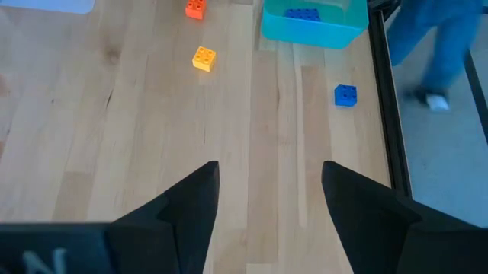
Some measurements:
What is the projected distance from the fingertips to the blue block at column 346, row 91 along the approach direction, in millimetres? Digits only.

344

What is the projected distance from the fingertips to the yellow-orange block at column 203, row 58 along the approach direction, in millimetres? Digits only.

359

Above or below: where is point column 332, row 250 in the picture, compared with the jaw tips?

below

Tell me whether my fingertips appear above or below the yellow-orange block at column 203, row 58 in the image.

below

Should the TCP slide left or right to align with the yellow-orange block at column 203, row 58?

left

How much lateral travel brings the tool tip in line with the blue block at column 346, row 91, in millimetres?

175 to the right

